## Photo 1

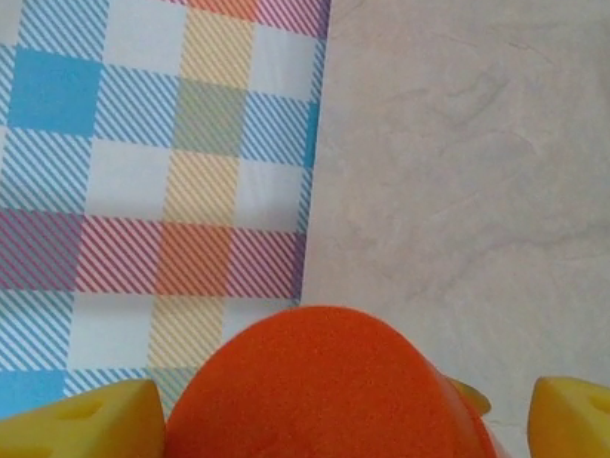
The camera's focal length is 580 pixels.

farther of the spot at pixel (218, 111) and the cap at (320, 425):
the spot at pixel (218, 111)
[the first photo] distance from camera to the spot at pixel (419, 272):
19.3 inches
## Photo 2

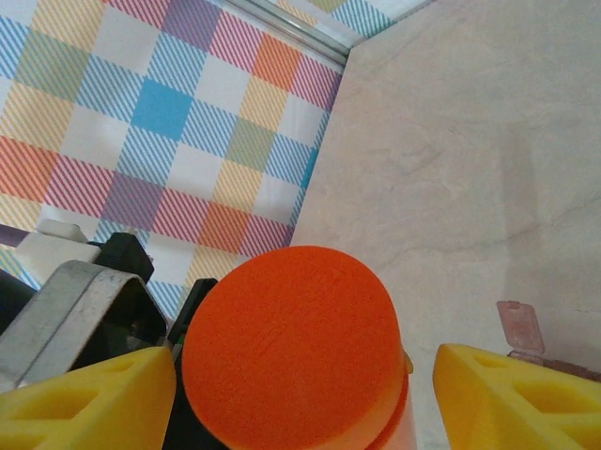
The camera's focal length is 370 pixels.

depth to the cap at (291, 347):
3.0 inches
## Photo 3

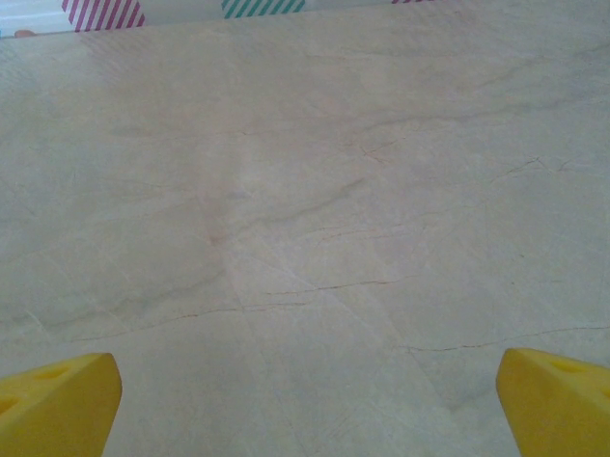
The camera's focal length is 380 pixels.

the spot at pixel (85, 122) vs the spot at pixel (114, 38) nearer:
the spot at pixel (85, 122)
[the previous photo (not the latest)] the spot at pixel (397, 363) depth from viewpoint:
2.9 inches
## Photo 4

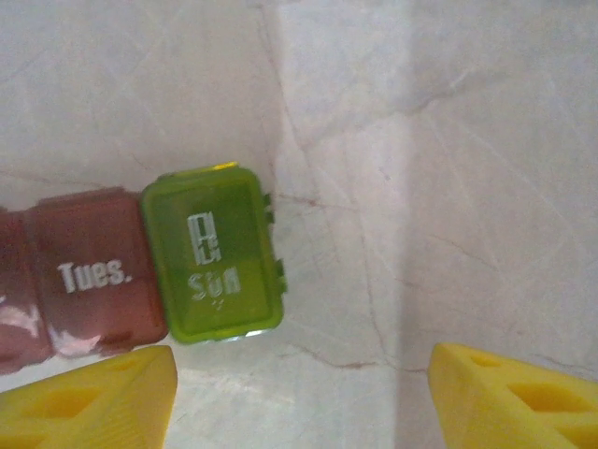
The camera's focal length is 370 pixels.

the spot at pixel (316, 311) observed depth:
4.5 inches
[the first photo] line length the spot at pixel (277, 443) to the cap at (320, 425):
0.3 inches
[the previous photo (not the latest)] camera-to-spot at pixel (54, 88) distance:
13.2 inches
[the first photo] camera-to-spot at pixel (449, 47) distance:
18.7 inches
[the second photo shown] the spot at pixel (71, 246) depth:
4.9 inches
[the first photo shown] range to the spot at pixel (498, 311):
15.8 inches
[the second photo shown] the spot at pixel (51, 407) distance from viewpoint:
2.7 inches
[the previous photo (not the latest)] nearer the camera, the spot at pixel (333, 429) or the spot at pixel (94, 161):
the spot at pixel (333, 429)
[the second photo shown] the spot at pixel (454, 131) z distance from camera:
16.8 inches
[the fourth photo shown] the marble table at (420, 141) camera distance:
4.3 inches
